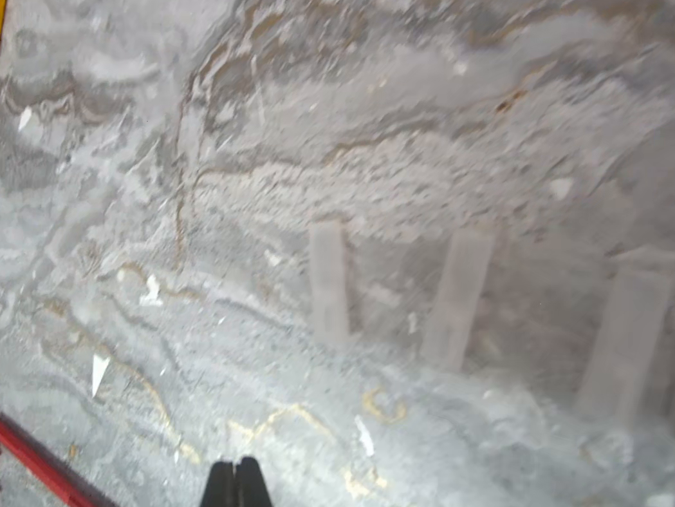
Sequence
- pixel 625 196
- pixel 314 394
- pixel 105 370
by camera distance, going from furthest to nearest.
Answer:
1. pixel 105 370
2. pixel 314 394
3. pixel 625 196

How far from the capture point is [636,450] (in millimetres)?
151

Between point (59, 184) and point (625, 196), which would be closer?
point (625, 196)

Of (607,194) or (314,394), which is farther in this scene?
(314,394)

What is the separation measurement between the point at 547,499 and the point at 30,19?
302 mm

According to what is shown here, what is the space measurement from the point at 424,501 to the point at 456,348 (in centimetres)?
5.2

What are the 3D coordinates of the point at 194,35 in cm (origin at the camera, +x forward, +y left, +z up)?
(17.9, 6.4, 9.0)

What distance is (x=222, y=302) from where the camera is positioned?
0.588ft

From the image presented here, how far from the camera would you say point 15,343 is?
0.681ft

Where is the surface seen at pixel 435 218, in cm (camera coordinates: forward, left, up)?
(16.0, -3.2, 1.2)

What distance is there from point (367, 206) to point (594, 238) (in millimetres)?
68

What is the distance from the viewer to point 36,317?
0.204 m

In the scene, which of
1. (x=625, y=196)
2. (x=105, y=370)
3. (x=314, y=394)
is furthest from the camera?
(x=105, y=370)

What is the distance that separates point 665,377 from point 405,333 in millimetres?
70

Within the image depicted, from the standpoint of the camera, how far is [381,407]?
16.6 centimetres

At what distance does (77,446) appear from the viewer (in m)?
0.199

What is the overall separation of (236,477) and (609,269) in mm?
124

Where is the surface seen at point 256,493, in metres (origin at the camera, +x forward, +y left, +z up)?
(0.080, 0.016, -0.042)

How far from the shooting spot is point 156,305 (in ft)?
0.611

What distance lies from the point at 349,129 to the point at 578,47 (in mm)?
72

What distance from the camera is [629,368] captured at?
15.0 centimetres

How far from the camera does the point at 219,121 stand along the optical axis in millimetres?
178

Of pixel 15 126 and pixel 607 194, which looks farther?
pixel 15 126
